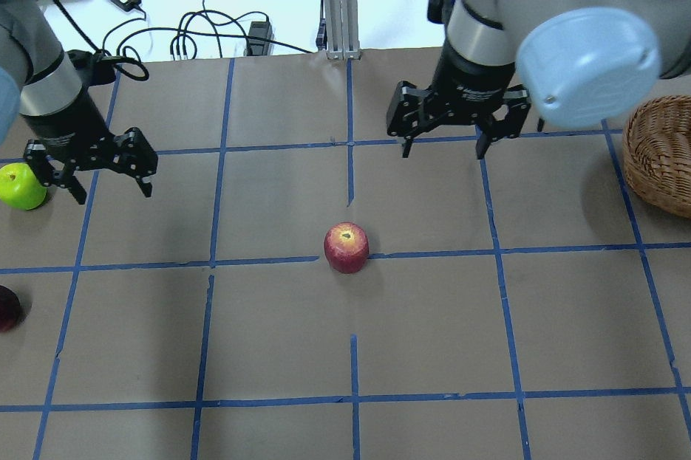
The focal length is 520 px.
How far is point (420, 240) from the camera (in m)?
0.892
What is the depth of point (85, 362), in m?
0.831
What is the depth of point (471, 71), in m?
0.479
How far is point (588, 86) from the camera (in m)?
0.317
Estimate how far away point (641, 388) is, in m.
0.772
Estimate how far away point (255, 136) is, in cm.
99.7
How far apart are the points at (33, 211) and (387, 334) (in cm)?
68.5
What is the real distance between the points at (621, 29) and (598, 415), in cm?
61.5
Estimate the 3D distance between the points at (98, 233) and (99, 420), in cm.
33.6
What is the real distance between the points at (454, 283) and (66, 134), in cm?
59.5
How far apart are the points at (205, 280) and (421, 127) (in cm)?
48.2
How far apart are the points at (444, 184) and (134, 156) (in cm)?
53.2
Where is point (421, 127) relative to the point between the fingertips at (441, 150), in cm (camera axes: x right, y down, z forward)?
-3.5, -1.1, -6.7
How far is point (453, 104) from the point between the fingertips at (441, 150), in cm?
12.7
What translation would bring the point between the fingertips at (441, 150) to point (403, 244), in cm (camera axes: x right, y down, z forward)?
-1.7, 10.6, 25.1
